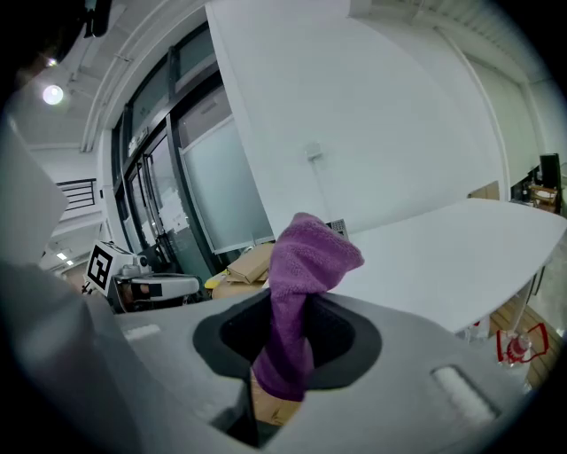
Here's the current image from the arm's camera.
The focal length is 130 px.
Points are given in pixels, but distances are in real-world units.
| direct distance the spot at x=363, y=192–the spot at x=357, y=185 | 54 millimeters |
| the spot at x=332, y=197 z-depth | 731 millimeters |
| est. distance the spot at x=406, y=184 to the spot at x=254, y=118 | 1009 millimeters |
